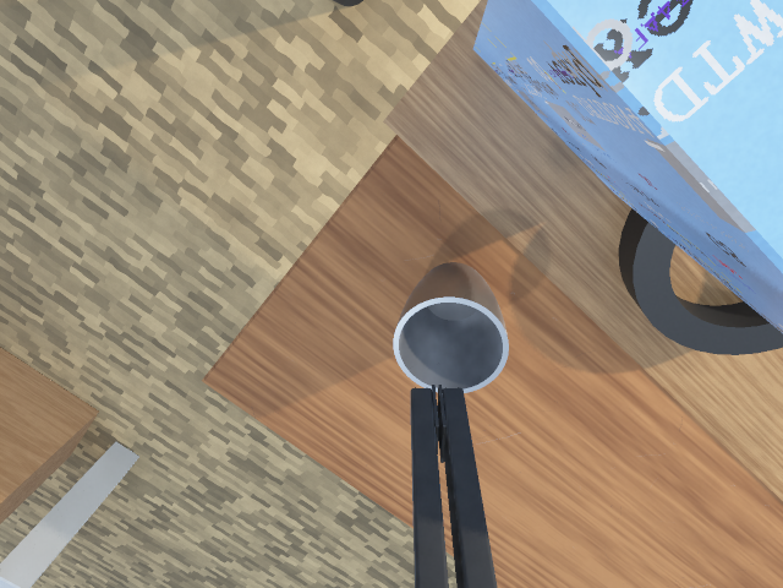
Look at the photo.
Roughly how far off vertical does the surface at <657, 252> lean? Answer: 90°
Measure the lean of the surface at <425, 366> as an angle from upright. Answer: 3°
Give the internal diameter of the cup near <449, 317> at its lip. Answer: 50 millimetres
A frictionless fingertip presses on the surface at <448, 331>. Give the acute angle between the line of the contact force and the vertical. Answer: 78°
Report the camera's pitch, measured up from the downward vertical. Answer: 28°
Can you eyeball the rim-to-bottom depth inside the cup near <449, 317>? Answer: 58 millimetres
